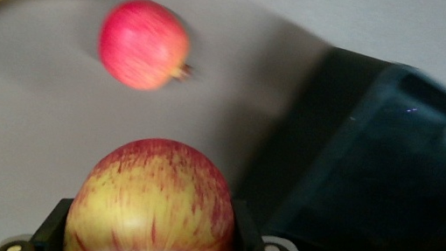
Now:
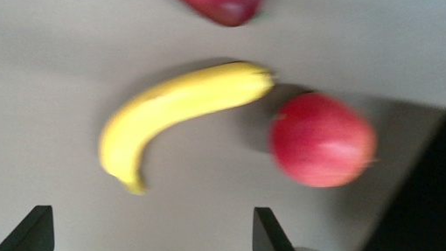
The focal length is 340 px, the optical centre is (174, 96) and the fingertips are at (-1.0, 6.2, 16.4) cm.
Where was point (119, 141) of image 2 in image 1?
out of view
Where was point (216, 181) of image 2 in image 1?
[45, 80]
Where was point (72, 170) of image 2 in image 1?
out of view
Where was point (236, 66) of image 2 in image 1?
out of view
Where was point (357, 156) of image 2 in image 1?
[168, 55]
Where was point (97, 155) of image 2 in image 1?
out of view
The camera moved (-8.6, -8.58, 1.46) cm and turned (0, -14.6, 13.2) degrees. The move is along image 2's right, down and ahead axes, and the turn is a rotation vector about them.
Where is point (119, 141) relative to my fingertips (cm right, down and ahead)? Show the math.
In image 1: out of view, so can't triangulate
Depth ≈ 31.8 cm
Right of the camera = (x − centre x) × depth / focal length = (119 − 174) × 31.8 / 340 = -5.1 cm
Down from the camera = (y − centre y) × depth / focal length = (141 − 96) × 31.8 / 340 = 4.2 cm
Offset = (right, down, depth) − fingertips = (-5.1, 4.2, 31.8) − (-1.0, 6.2, 16.4) = (-4.1, -2.0, 15.4) cm
Between the fingers? no
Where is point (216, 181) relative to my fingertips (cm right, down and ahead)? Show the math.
In image 1: (45, 80)
Lens distortion: small
With the camera's turn undone = (45, 80) rotated by (0, 14.6, -13.2) degrees = (136, 99)
Shift in y = 99 − 181 = -82 px
Pixels from centre = 99 − 96 = 3 px
Depth = (focal length × move down − pixels from centre × move ahead) / shift = (340 × (-8.58) − 3 × 1.46) / (-82) = (-2917.2 − 4.38) / (-82) = -2921.58 / (-82) = 35.6 cm
Right of the camera = (x − centre x) × depth / focal length = (216 − 174) × 35.6 / 340 = 4.4 cm
Down from the camera = (y − centre y) × depth / focal length = (181 − 96) × 35.6 / 340 = 8.9 cm
Offset = (right, down, depth) − fingertips = (4.4, 8.9, 35.6) − (-1.0, 6.2, 16.4) = (5.4, 2.7, 19.2) cm
Between the fingers? no
